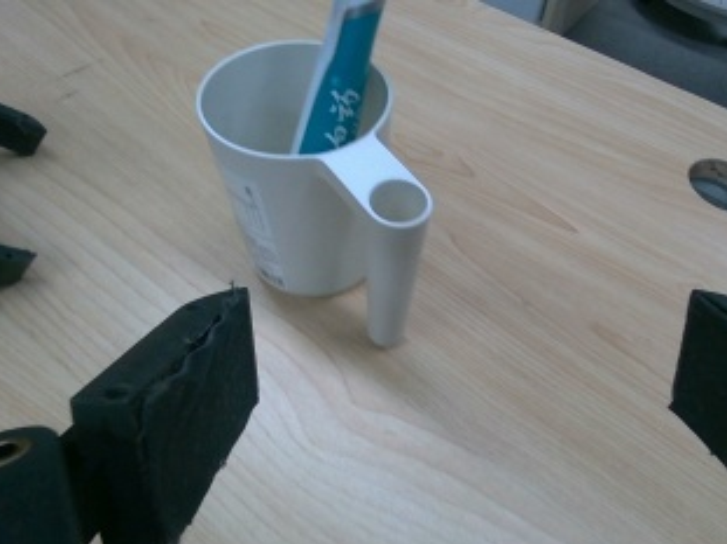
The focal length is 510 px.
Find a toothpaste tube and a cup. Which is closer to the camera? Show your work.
Toothpaste tube: at (335, 92), depth ≈ 18.9 cm
Cup: at (326, 241), depth ≈ 21.8 cm
Compare the depths: 18.9 < 21.8
Closer: toothpaste tube
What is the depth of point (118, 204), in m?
0.282
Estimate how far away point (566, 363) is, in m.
0.250
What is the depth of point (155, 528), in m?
0.064
